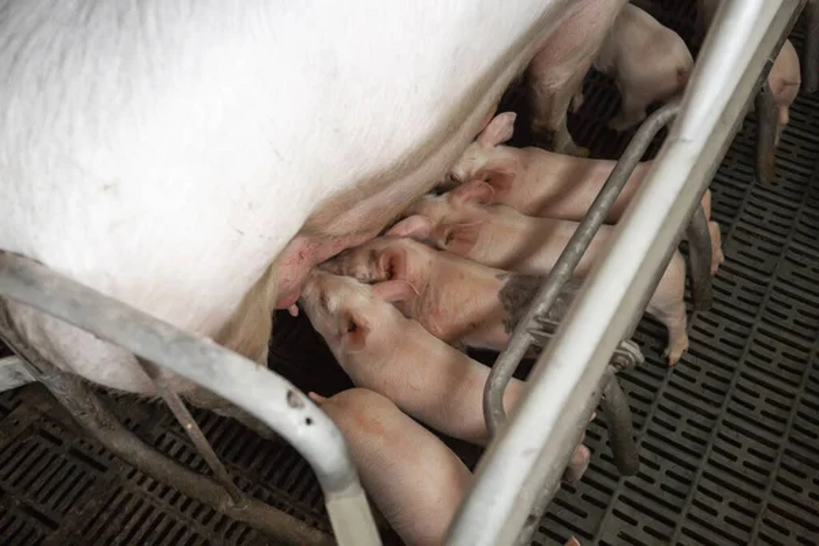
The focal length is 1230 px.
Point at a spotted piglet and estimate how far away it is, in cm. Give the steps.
Location: (527, 246)
Opposite edges: (412, 205), (683, 303)
Apparent size = √((683 − 412)² + (303 − 205)²) = 288 px
Actual size ≈ 38.7 cm
Distance from the camera = focal length × actual size ÷ apparent size = 1230 × 38.7 ÷ 288 = 165.3 cm
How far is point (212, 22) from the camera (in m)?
1.171
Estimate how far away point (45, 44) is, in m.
1.169
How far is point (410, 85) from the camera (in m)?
1.300
